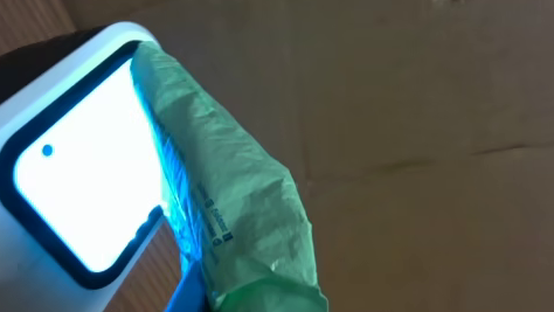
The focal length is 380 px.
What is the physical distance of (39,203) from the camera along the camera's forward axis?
11.2 centimetres

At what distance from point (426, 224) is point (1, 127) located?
0.25 metres

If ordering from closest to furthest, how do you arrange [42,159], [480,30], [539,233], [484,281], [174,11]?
[42,159] < [480,30] < [174,11] < [539,233] < [484,281]

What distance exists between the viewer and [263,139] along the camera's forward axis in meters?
0.26

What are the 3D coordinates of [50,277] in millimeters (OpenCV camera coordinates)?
(-74, 40, 118)

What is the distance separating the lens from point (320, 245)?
0.30 metres

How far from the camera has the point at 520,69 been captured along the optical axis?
8.51 inches

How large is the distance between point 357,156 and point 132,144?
0.518 ft

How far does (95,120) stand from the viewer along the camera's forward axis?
0.13 m

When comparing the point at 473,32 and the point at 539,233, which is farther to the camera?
the point at 539,233

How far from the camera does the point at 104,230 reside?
0.13m

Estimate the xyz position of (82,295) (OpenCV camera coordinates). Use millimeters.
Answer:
(-69, 49, 128)

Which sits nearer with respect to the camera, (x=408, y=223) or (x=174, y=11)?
(x=174, y=11)

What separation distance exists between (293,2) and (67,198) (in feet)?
0.54

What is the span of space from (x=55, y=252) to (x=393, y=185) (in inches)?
8.18

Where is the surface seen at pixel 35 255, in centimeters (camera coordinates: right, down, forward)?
(-7.6, 3.1, 11.3)

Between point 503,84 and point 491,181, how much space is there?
6.2 centimetres

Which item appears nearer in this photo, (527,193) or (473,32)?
(473,32)

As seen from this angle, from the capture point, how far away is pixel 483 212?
0.26m

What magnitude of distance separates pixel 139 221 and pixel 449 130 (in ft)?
0.61

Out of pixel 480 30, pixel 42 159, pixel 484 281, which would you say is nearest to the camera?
pixel 42 159

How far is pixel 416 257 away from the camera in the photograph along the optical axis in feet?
0.93

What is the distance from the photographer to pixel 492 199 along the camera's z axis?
253 mm
